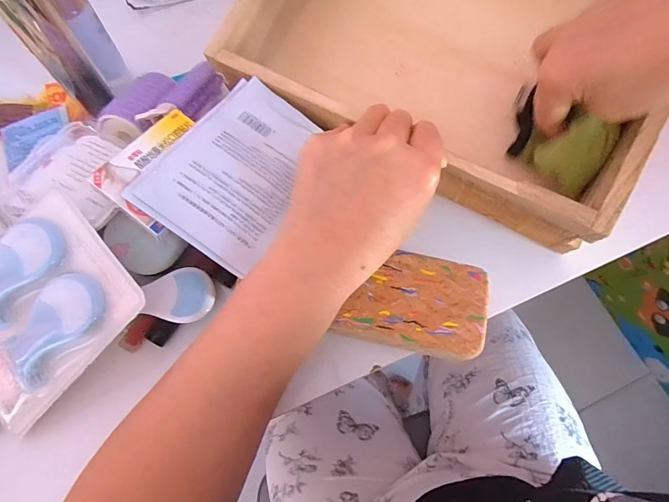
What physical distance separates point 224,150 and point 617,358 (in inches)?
46.54

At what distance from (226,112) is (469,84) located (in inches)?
8.35

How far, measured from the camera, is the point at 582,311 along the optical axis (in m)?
1.067

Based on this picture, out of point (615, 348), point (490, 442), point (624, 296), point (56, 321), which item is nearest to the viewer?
point (56, 321)

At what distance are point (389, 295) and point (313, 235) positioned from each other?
0.071 metres

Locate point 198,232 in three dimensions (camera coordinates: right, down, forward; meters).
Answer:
(-0.088, -0.012, 0.243)

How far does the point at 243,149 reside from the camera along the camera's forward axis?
0.269 m

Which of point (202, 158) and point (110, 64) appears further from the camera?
point (110, 64)

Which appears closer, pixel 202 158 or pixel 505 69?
pixel 202 158

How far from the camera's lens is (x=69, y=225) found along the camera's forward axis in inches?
9.48

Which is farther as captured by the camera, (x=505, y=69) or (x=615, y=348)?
(x=615, y=348)

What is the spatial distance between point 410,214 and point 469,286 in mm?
71

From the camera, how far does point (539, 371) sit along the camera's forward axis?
0.504 metres

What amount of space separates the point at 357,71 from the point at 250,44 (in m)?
0.097

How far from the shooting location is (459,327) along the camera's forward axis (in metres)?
0.237

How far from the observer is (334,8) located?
1.175ft

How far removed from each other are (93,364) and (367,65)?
0.324 metres

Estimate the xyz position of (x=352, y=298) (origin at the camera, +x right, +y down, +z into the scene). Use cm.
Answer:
(1.1, 3.1, 24.6)

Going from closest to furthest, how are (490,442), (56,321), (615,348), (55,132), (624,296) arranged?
(56,321)
(55,132)
(490,442)
(624,296)
(615,348)

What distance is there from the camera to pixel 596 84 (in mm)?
215

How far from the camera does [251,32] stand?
31.7cm

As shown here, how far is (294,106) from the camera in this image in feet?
0.967

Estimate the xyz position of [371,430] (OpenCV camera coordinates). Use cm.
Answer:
(4.7, 22.9, 47.9)
